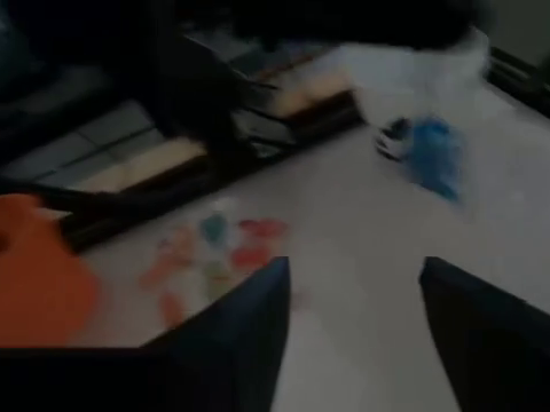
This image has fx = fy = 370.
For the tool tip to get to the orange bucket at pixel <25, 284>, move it 0.275 metres to the left, 0.121 metres down and 0.184 metres forward.
